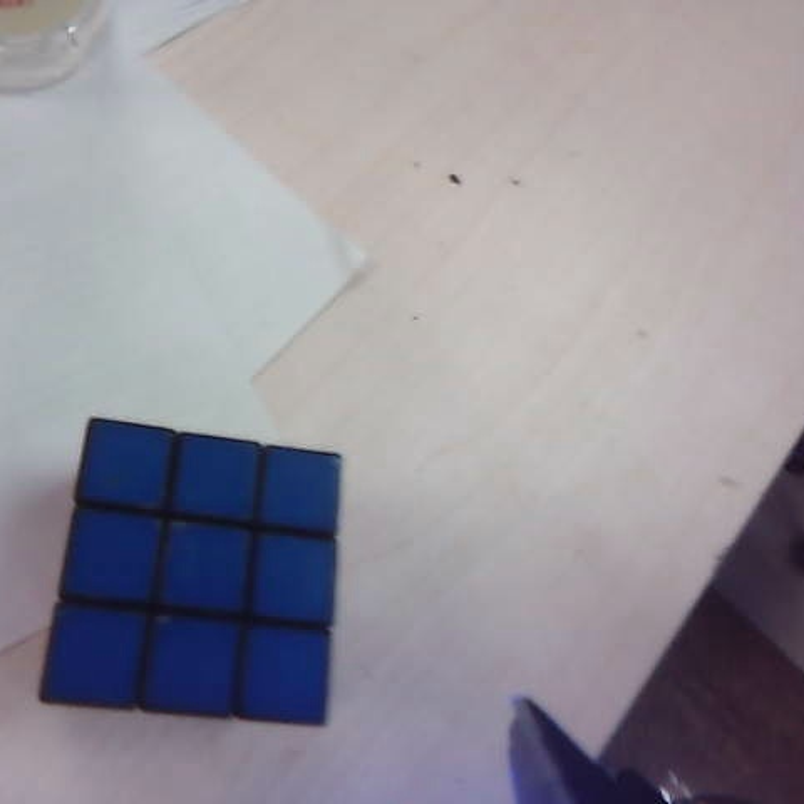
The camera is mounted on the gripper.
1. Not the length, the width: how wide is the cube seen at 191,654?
about 17 mm
